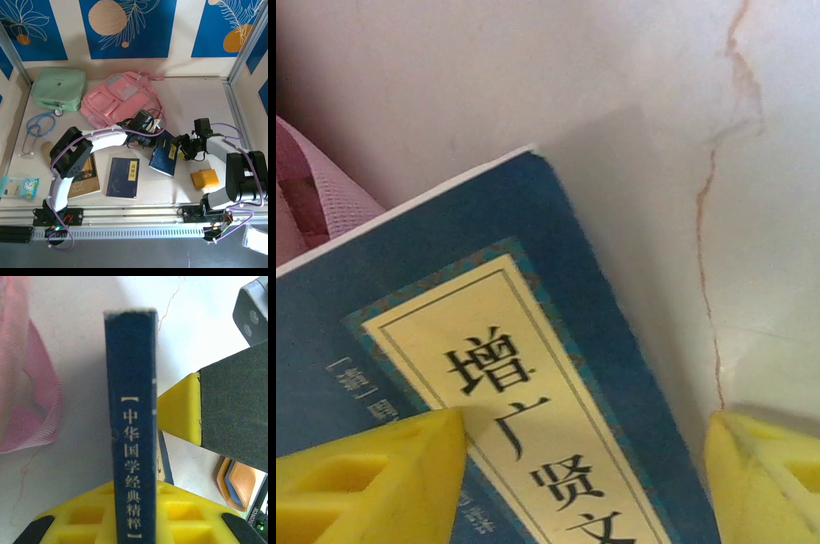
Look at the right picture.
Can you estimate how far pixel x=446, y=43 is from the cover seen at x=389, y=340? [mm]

63 mm

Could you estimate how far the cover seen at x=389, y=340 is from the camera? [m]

0.087 m

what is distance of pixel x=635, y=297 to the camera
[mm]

96 mm

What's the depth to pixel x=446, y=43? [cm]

9.6 cm

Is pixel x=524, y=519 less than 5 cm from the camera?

no

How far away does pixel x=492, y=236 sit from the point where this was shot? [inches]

3.1 in

